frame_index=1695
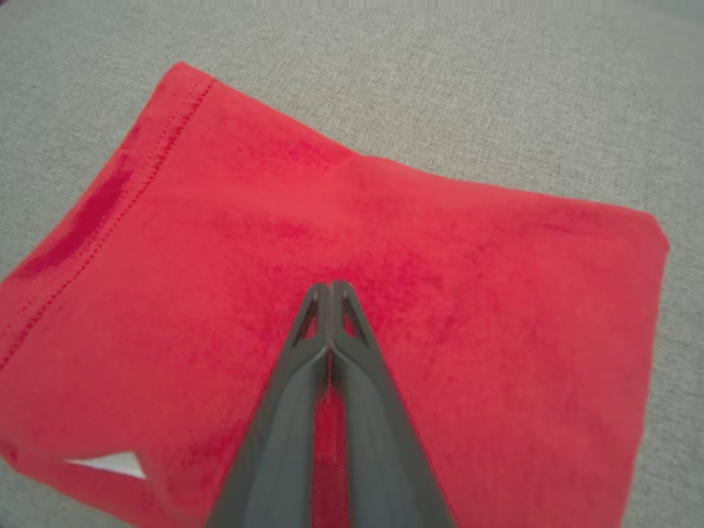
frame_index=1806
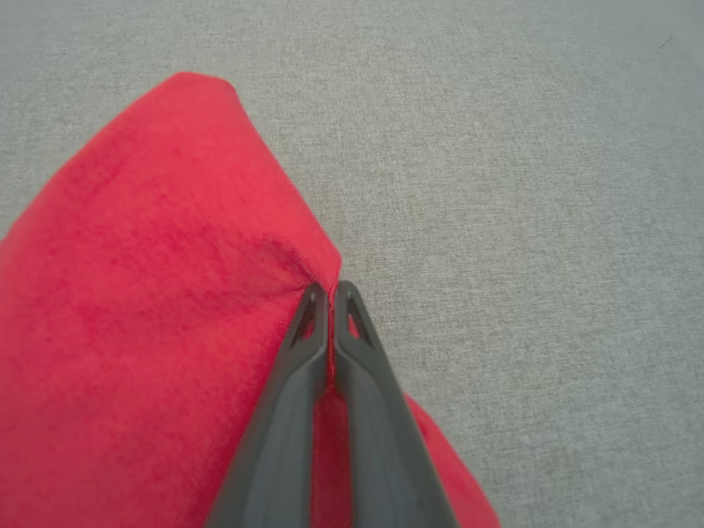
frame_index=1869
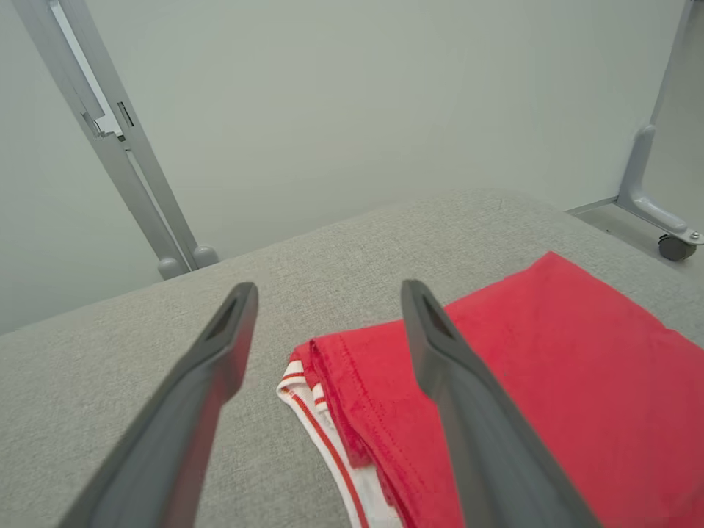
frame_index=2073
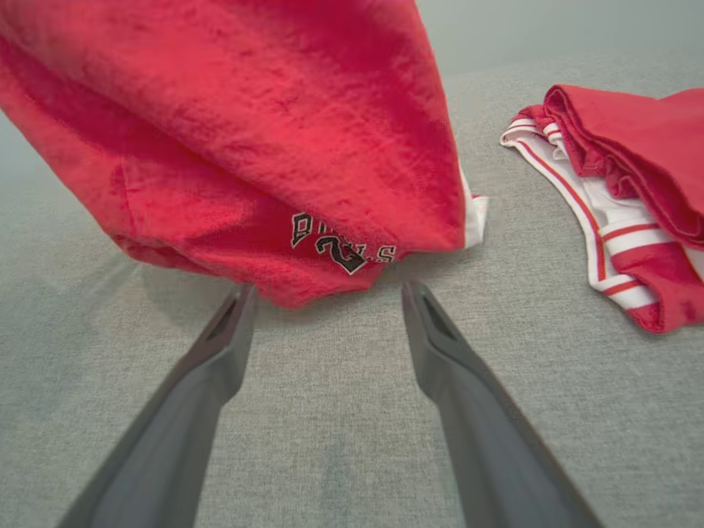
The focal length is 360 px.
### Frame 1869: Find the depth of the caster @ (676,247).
28.6 in

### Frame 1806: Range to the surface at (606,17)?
11.3 in

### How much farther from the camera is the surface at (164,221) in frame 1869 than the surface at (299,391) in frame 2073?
17.2 in

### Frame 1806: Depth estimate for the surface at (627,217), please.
8.0 in

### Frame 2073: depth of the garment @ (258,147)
5.5 in

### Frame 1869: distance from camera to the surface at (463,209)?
16.2 in

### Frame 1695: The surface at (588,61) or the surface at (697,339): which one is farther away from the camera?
the surface at (588,61)

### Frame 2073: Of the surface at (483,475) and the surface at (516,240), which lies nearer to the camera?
the surface at (483,475)

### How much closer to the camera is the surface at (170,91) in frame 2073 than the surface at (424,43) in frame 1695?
3.9 in

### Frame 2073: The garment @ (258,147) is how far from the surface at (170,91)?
1.4 in

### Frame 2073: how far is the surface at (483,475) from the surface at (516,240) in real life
6.9 in

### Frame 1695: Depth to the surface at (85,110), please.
7.2 in

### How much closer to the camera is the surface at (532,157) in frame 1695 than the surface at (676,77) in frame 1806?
3.3 in

